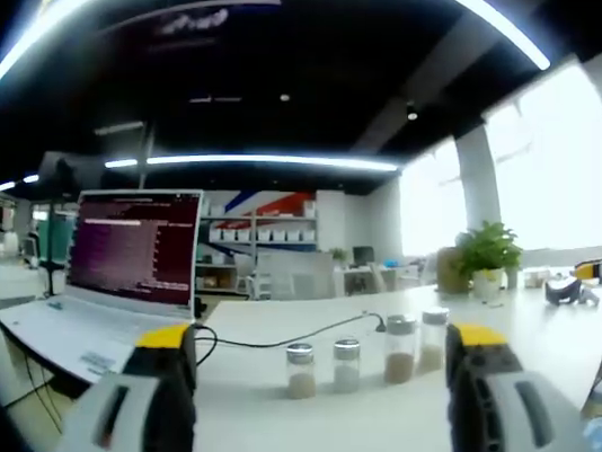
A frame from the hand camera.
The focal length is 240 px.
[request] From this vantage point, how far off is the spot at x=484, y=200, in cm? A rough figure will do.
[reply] 226 centimeters
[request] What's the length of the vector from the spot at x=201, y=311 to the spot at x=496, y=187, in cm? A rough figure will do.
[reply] 439 centimeters
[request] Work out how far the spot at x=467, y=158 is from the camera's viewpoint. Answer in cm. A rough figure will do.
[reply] 252 centimeters
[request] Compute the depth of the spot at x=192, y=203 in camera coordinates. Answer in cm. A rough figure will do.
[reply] 43 centimeters
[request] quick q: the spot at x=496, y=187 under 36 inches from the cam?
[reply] No
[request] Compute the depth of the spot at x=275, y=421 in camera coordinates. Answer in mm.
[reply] 246 millimeters
